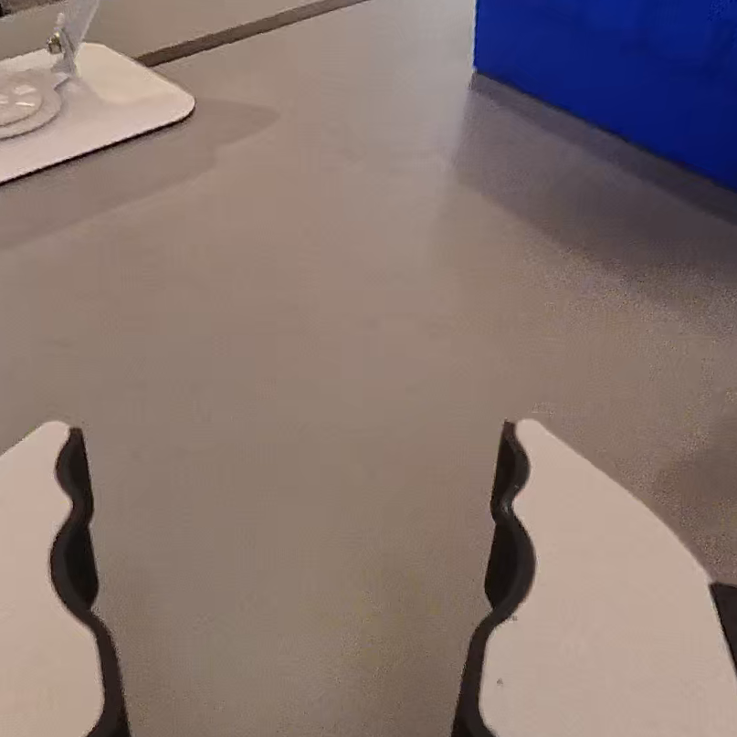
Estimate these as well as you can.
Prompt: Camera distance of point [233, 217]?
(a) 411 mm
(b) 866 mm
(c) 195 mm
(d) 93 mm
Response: (a) 411 mm

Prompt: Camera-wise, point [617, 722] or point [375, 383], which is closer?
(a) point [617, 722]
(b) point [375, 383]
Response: (a) point [617, 722]

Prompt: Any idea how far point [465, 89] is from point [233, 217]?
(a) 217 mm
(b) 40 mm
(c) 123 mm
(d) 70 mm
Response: (a) 217 mm

